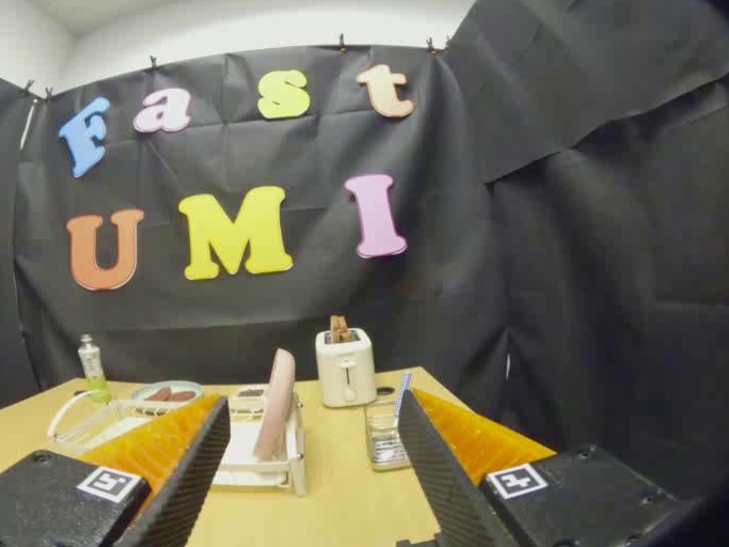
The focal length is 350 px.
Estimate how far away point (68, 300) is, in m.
0.983
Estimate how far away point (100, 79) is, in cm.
108.0
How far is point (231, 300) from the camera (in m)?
1.058
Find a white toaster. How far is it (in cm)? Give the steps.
Pixel: (342, 357)
Endpoints: (318, 371), (372, 364)
Span in the image = √((372 − 318)² + (371 − 364)²) = 54 px
Real span ≈ 12.1 cm
Distance from the camera = focal length × real span ÷ span in the image = 350 × 12.1 ÷ 54 = 78.4 cm
